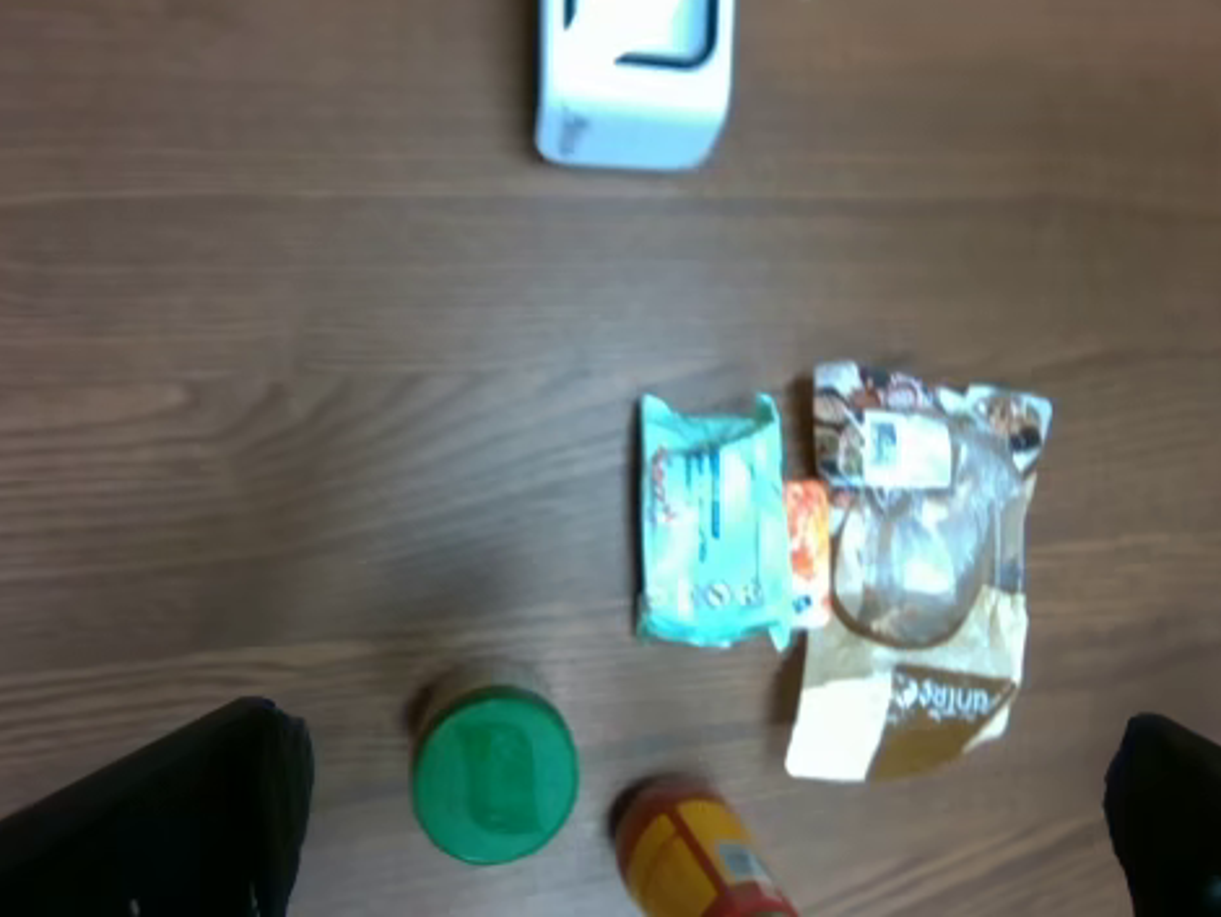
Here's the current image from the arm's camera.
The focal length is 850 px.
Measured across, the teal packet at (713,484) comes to 7 cm.
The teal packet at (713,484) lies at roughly 42 cm from the camera.
